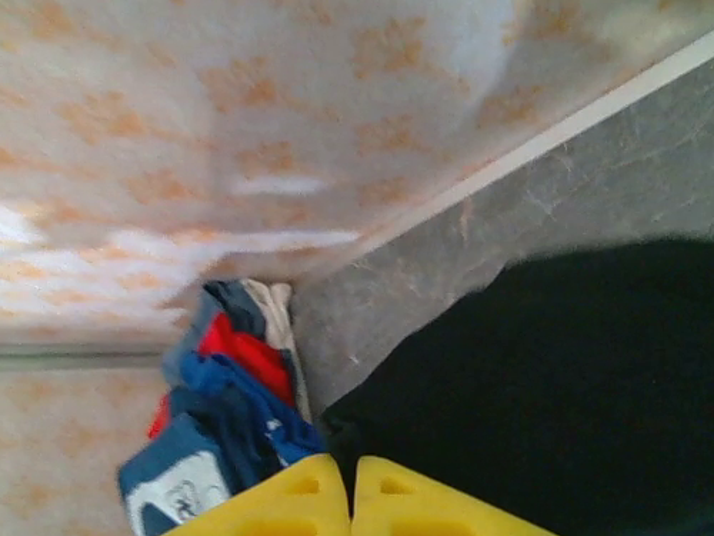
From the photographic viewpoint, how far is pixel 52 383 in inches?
31.90

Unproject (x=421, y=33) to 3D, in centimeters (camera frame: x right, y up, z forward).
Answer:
(3.8, 13.9, 33.2)

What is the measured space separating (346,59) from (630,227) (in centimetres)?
21.9

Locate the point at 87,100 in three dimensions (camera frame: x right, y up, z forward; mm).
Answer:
(-164, 102, 339)

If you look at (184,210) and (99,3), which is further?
(184,210)

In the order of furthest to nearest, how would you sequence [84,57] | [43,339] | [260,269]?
[43,339] → [260,269] → [84,57]

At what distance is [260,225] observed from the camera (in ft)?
1.780

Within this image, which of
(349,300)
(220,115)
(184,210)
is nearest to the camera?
(220,115)

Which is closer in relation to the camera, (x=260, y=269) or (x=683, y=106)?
(x=683, y=106)

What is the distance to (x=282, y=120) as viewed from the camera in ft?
1.284

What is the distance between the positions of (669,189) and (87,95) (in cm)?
36.9

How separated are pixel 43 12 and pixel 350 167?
24.7 centimetres

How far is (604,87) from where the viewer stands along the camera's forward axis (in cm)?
39.8

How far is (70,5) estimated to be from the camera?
0.894 feet

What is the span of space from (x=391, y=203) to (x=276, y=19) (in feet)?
0.854

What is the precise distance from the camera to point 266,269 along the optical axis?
25.92 inches

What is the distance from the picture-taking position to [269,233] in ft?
1.861

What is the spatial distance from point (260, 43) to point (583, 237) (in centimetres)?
25.7

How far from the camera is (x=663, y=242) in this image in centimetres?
33.8

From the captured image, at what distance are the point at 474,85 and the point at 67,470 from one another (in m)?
0.758

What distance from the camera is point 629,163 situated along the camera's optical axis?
1.256 ft

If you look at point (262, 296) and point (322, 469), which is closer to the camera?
point (322, 469)

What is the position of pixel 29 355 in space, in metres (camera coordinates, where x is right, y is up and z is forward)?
(-0.469, -0.125, 0.788)
